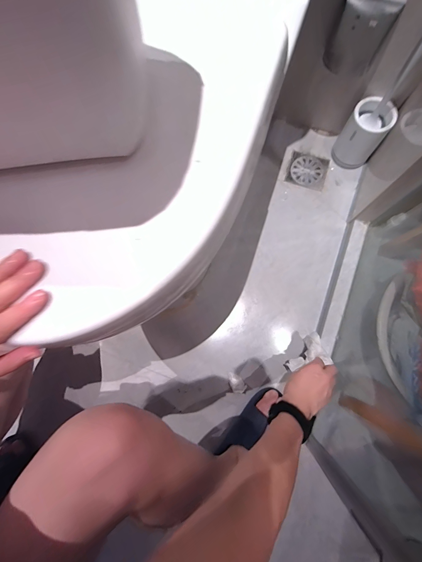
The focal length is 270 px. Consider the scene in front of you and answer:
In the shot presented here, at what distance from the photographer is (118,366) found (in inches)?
26.09

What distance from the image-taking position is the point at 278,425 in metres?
0.390

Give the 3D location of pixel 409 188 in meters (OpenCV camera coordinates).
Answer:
(0.366, -0.171, 0.507)

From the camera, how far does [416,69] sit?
562 mm

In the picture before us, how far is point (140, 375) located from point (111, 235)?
50.0 cm

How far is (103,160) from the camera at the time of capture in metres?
0.249

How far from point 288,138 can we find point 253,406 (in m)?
0.711

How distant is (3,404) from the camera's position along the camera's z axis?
18.03 inches

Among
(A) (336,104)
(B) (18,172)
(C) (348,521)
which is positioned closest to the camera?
(B) (18,172)

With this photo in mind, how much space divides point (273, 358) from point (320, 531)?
36.4cm

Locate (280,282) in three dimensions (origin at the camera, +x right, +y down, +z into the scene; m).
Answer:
(0.168, 0.004, 0.667)

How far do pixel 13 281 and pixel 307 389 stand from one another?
17.12 inches

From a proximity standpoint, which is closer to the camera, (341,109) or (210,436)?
(210,436)

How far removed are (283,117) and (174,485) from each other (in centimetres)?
83.9

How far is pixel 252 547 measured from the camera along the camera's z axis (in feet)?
0.778

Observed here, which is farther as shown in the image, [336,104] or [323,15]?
[336,104]

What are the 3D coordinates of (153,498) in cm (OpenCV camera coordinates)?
(-5.8, 21.7, 27.4)

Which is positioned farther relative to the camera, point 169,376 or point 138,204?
point 169,376

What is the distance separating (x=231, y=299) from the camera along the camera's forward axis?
67.7cm

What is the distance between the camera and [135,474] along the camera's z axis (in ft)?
0.821

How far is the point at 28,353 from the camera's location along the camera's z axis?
0.816 ft

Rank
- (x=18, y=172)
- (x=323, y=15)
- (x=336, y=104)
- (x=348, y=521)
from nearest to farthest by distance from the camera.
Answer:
(x=18, y=172) → (x=323, y=15) → (x=348, y=521) → (x=336, y=104)

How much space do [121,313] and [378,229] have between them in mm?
665
